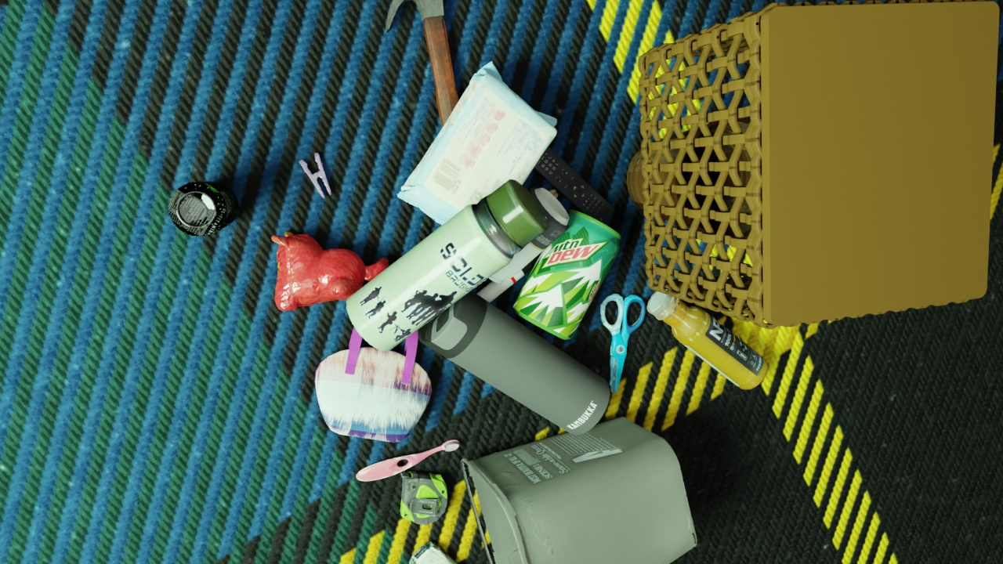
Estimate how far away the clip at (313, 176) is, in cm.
83.0
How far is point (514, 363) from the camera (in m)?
0.831
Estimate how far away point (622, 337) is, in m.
0.948
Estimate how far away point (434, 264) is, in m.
0.734
